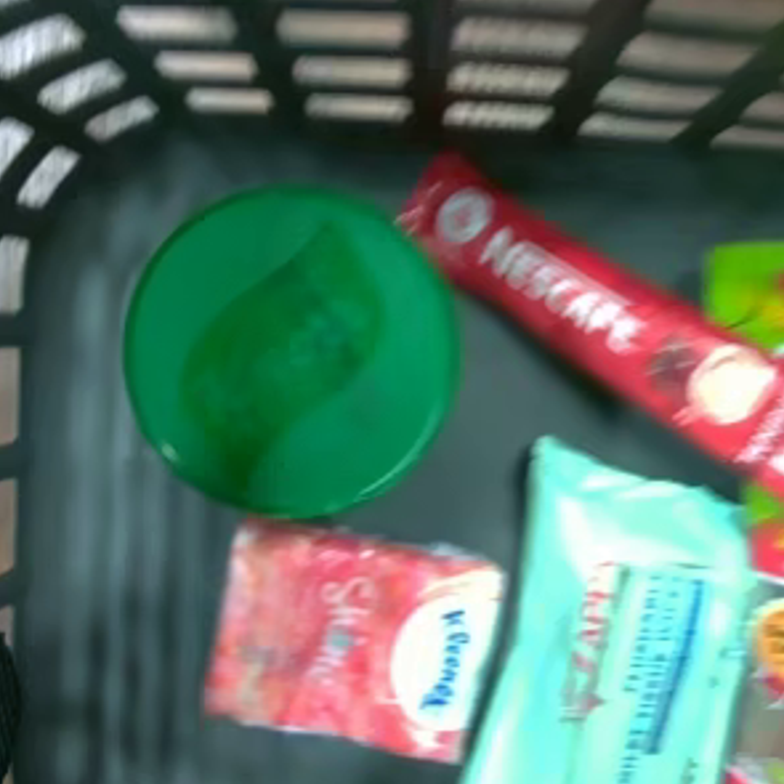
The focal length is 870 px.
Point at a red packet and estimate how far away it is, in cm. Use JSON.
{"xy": [357, 628], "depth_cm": 23.7}
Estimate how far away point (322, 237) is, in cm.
17.3
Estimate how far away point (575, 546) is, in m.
0.234
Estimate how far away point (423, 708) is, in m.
0.238
